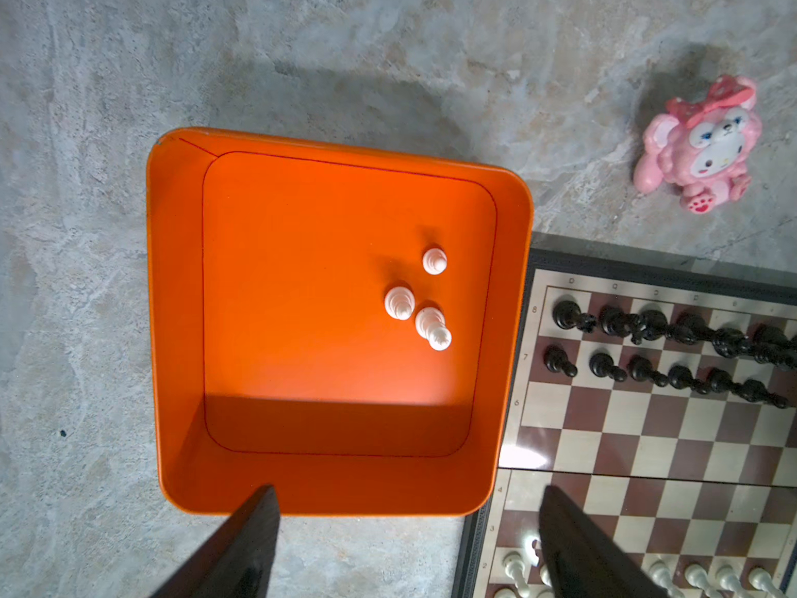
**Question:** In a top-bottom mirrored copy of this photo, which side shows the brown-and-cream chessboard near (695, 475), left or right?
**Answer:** right

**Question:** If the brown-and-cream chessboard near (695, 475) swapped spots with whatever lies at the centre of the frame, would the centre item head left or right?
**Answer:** right

